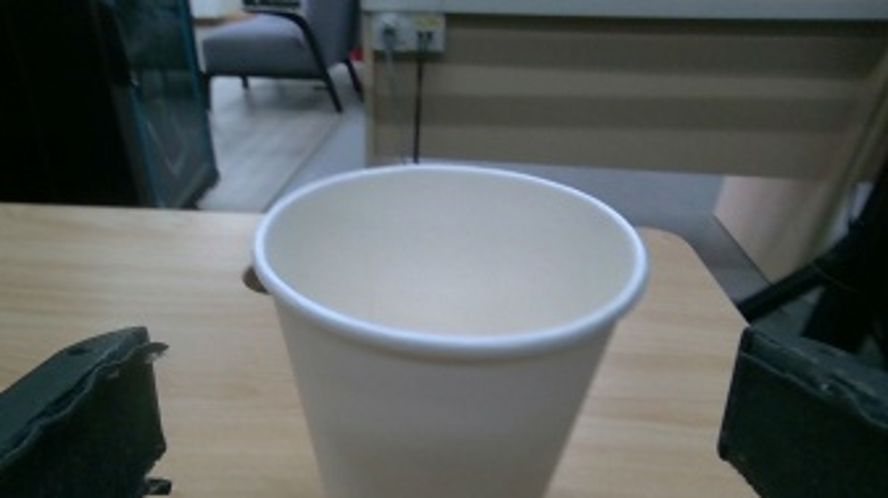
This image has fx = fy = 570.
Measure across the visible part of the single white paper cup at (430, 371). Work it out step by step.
Real size ≈ 7.3 cm
Edges: (268, 296), (567, 435)
Size in the image = √((567 - 268)² + (435 - 296)²) = 330 px
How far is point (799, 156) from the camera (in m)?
1.416
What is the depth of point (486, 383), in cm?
10.4
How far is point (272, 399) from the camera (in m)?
0.247
